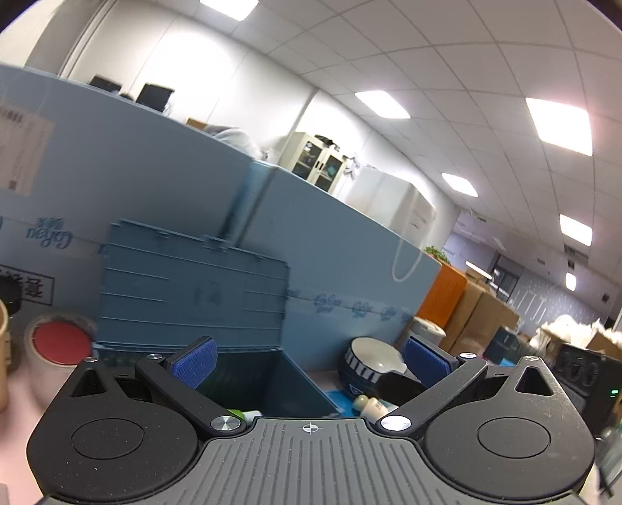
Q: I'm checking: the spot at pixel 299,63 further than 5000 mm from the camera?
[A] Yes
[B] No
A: [B] No
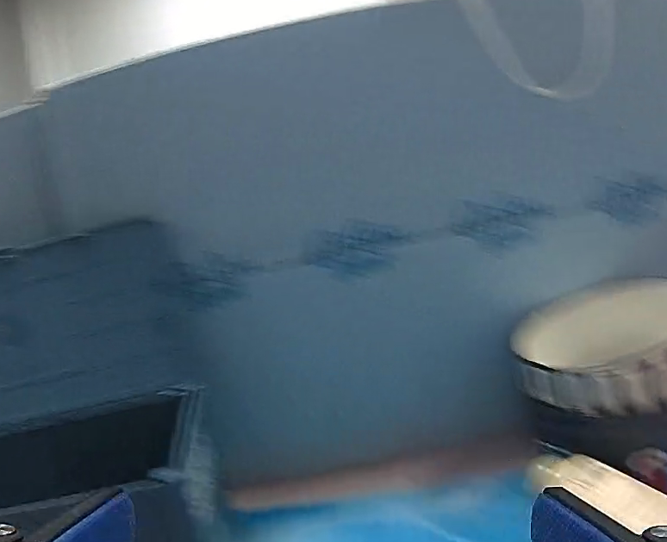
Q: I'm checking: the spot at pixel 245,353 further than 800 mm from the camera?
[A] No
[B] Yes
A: [A] No
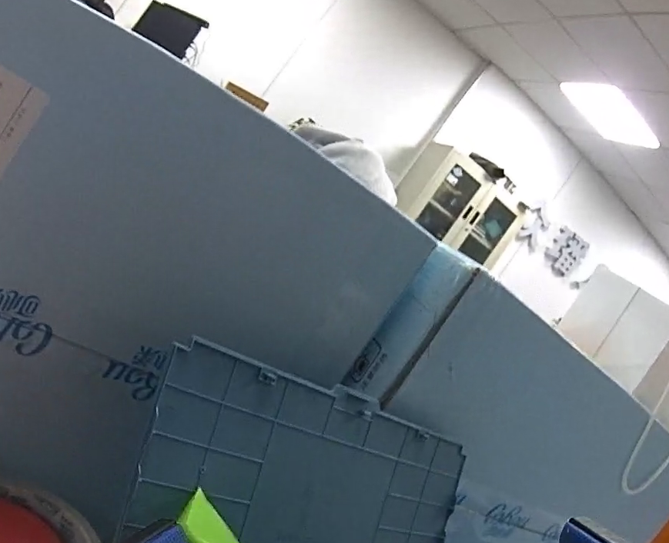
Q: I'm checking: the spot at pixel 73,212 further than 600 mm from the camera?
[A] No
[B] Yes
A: [A] No
